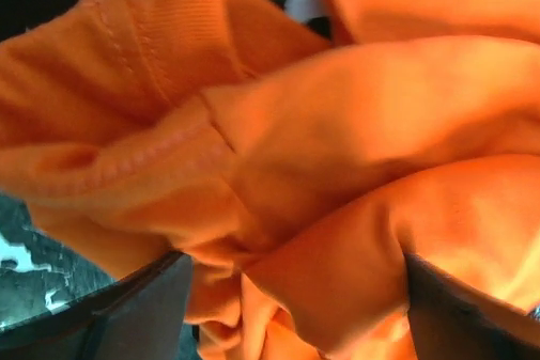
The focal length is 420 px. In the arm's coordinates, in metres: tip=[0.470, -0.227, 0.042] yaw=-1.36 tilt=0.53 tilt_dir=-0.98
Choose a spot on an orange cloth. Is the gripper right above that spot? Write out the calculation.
Orange cloth: pixel (169, 114)
Going straight down, the gripper lands at: (295, 263)
Offset right in the picture ≈ -0.033 m
Offset up in the picture ≈ 0.065 m
Picture right, in the arm's axes = (cos(yaw), sin(yaw)) = (cos(-1.36), sin(-1.36)) = (0.209, -0.978)
Picture up, in the arm's axes = (-sin(yaw), cos(yaw)) = (0.978, 0.209)
Move = offset right × picture right + offset up × picture up = -0.033 × (0.209, -0.978) + 0.065 × (0.978, 0.209) = (0.057, 0.046) m
Target = tip + move = (0.470, -0.227) + (0.057, 0.046) = (0.527, -0.181) m
Length of the move = √(0.057² + 0.046²) = 0.073 m
Lined up (within 0.02 m)? 0.073 ≥ 0.02, so no
